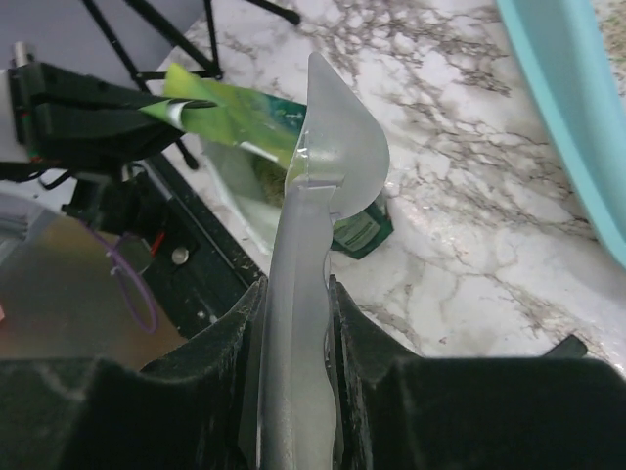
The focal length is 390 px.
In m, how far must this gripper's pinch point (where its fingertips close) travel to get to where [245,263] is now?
0.42

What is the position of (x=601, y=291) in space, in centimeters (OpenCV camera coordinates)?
(28.9, 5.5, 38.4)

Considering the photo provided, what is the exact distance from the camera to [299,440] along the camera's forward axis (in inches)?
3.80

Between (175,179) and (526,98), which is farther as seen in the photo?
(175,179)

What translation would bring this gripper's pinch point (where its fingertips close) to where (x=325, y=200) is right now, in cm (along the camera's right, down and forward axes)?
(1.0, -3.4, 0.6)

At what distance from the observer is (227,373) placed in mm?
72

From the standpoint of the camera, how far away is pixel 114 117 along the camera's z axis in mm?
276

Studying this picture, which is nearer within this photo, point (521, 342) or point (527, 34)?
point (527, 34)

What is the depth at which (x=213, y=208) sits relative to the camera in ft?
1.97

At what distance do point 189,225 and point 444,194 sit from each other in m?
0.39

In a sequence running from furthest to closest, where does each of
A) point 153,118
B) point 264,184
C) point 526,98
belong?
point 526,98
point 264,184
point 153,118

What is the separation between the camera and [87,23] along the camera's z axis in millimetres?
634

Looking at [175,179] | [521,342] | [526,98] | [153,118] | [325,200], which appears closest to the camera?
[325,200]

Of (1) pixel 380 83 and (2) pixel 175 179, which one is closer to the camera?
(1) pixel 380 83

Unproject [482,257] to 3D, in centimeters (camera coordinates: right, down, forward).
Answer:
(19.0, 2.3, 43.4)

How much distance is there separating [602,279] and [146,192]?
64.4 centimetres

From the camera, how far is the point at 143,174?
67.0 cm

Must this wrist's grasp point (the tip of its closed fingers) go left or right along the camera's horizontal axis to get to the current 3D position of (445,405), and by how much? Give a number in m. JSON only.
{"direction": "right", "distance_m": 0.017}

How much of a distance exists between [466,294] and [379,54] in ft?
1.16

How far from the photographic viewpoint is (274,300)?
0.12m

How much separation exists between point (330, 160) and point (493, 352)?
1.136 ft

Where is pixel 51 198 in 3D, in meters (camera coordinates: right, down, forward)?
(-0.342, -0.050, 0.492)

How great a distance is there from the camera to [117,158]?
1.008 feet

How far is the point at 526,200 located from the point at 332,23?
15.46 inches

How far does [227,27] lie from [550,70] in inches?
21.36

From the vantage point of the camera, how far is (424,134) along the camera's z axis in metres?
0.49

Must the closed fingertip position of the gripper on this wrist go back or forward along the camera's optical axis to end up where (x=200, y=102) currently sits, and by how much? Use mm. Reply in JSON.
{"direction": "forward", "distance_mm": 147}
